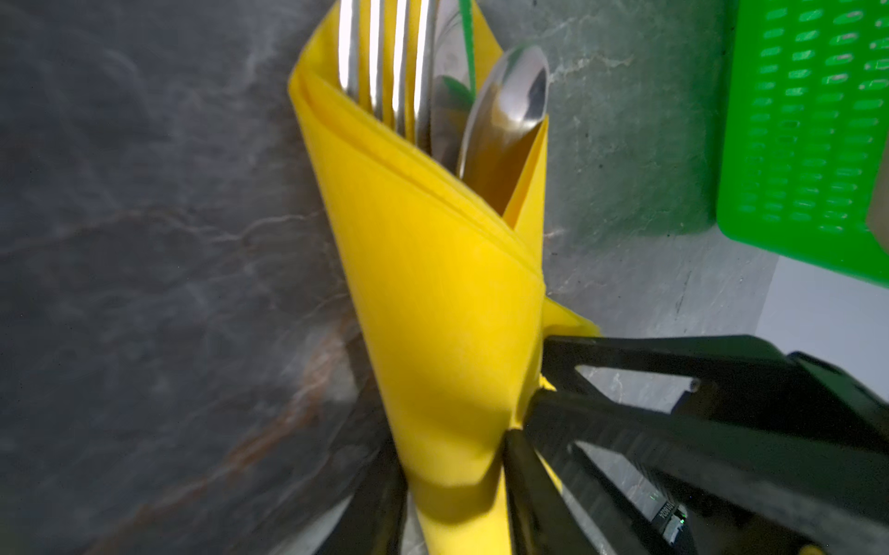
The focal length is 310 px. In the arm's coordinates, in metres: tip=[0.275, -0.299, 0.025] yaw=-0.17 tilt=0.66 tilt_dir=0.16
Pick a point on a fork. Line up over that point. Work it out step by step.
Fork: at (375, 49)
Spot straight below the gripper: (447, 453)
Offset right in the picture ≈ -0.015 m
Offset up in the picture ≈ 0.098 m
Picture right, in the arm's axes = (cos(yaw), sin(yaw)) = (cos(-0.17), sin(-0.17)) = (0.986, -0.169)
Picture up, in the arm's axes = (-sin(yaw), cos(yaw)) = (0.169, 0.986)
Move = offset right · picture right + offset up · picture up = -0.015 · (0.986, -0.169) + 0.098 · (0.169, 0.986) = (0.002, 0.099) m
Goal = tip + move = (0.275, -0.299) + (0.002, 0.099) = (0.277, -0.200) m
Distance to move = √(0.002² + 0.099²) = 0.099 m
Already lined up (within 0.02 m)? 0.099 ≥ 0.02, so no
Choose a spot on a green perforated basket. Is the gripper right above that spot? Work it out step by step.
Green perforated basket: at (807, 126)
Spot straight below the gripper: (447, 453)
Offset right in the picture ≈ 0.193 m
Offset up in the picture ≈ 0.098 m
Picture right, in the arm's axes = (cos(yaw), sin(yaw)) = (cos(-0.17), sin(-0.17)) = (0.986, -0.169)
Picture up, in the arm's axes = (-sin(yaw), cos(yaw)) = (0.169, 0.986)
Move = offset right · picture right + offset up · picture up = 0.193 · (0.986, -0.169) + 0.098 · (0.169, 0.986) = (0.207, 0.064) m
Goal = tip + move = (0.275, -0.299) + (0.207, 0.064) = (0.482, -0.235) m
Distance to move = √(0.207² + 0.064²) = 0.217 m
Lined up (within 0.02 m)? 0.217 ≥ 0.02, so no
